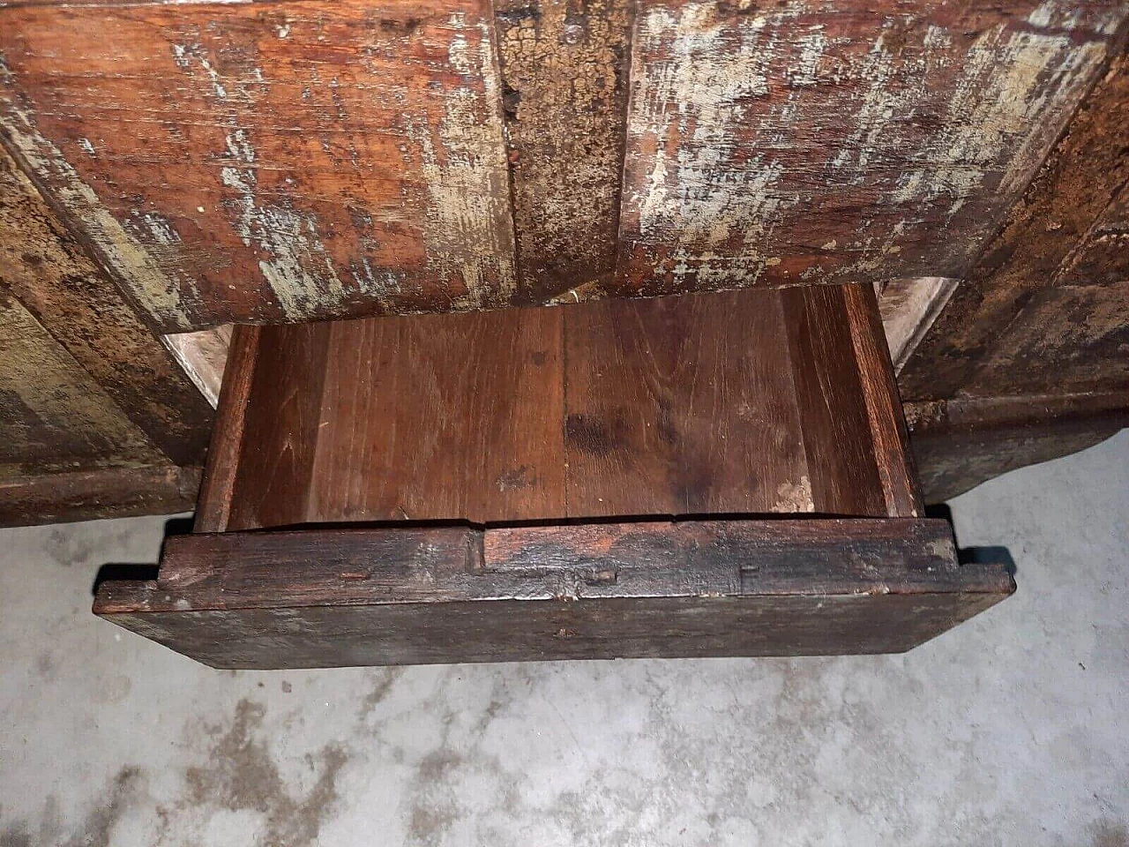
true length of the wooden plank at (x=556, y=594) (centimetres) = 47.5
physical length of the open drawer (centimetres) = 51.5
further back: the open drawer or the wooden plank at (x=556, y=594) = open drawer
